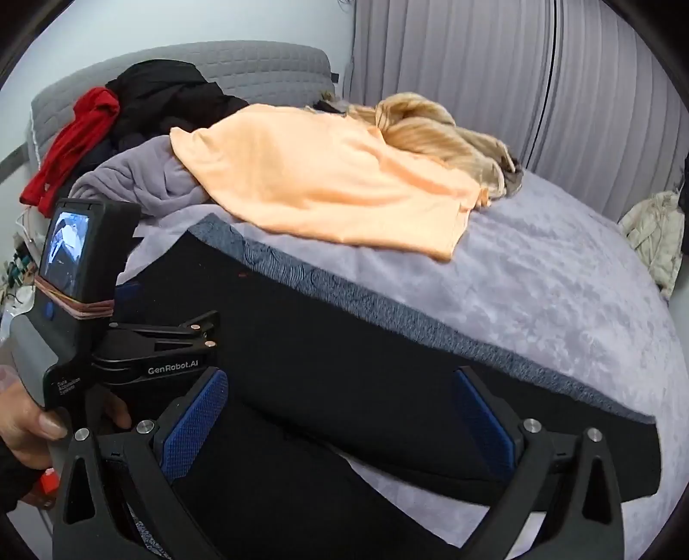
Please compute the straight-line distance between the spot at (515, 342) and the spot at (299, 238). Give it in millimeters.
294 mm

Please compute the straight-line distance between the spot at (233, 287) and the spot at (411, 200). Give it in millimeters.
311 mm

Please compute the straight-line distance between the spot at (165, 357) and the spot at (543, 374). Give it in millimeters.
340 mm

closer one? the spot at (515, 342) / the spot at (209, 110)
the spot at (515, 342)

